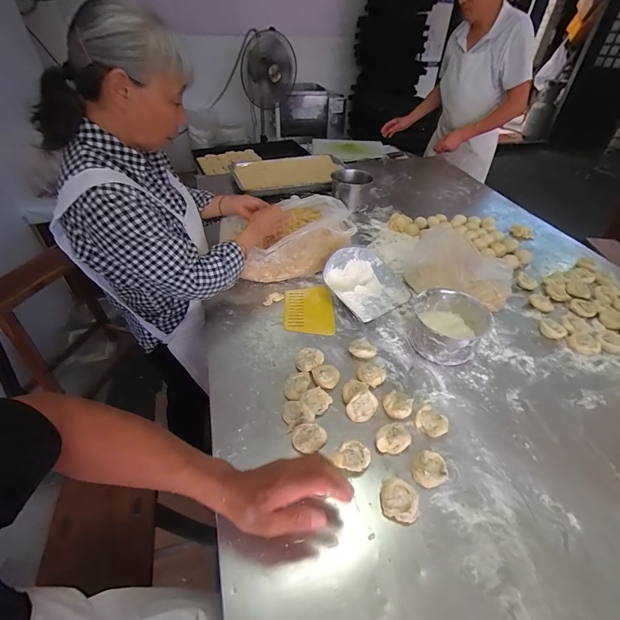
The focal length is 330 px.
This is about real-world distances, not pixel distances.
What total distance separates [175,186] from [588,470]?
103.5 centimetres

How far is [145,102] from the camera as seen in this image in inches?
24.18

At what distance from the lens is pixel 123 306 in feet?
2.619

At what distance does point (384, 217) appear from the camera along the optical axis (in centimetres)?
120.3

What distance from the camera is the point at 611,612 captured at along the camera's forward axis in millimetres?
417

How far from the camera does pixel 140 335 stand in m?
0.865

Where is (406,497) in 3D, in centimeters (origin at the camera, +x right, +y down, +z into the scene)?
(14.1, 27.4, 48.8)

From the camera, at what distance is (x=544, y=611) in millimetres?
415

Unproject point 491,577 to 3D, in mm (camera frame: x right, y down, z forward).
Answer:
(236, 347, 432)

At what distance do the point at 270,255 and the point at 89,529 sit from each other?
69.2 cm

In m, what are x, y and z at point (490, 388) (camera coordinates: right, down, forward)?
(0.357, 0.156, 0.660)

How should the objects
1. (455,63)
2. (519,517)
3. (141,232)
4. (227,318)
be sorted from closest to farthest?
(519,517) < (141,232) < (227,318) < (455,63)

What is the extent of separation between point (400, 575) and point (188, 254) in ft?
2.138

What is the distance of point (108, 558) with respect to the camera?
0.652 meters

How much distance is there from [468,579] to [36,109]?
1186mm

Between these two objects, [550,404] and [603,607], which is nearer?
[603,607]

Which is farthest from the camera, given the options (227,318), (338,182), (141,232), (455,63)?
(455,63)

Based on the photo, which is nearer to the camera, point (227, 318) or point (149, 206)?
point (149, 206)

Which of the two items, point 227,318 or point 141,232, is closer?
point 141,232

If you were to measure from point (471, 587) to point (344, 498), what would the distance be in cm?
20.4

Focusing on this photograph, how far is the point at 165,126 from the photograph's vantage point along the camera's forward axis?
0.680 metres

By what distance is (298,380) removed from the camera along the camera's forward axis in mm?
638

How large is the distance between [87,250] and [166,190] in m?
0.213
